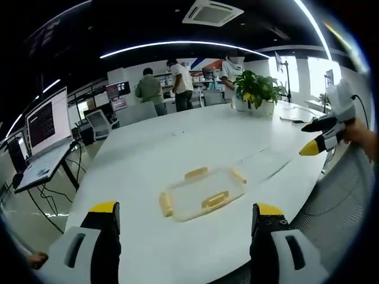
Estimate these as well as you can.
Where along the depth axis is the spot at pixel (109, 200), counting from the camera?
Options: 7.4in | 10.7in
10.7in
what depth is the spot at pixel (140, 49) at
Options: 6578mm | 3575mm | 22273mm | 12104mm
3575mm
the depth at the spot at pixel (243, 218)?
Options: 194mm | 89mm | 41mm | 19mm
194mm
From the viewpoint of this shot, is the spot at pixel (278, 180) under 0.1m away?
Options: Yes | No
No
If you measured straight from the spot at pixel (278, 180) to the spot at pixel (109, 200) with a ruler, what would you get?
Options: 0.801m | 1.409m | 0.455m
0.455m
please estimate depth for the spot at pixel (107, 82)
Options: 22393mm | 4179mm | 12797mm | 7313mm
4179mm
